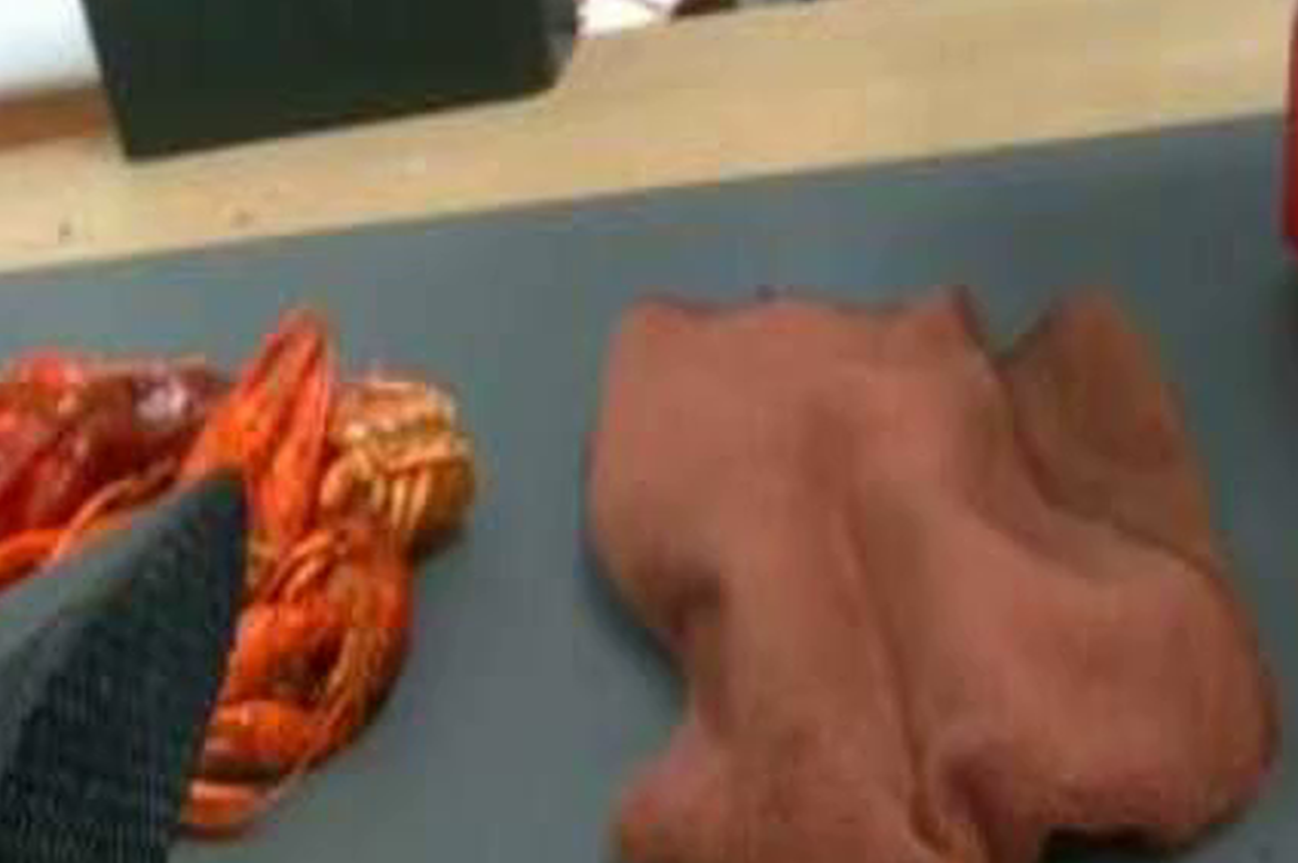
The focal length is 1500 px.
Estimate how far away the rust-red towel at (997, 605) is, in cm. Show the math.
Physical size ≈ 12.5 cm
Opposite edges: (650, 637), (1238, 583)
Size in pixels = √((1238 − 650)² + (637 − 583)²) = 590 px
Depth = focal length × physical size ÷ size in pixels = 1500 × 12.5 ÷ 590 = 31.8 cm
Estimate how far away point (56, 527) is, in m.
0.375
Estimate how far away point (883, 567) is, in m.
0.297
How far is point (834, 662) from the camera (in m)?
0.280
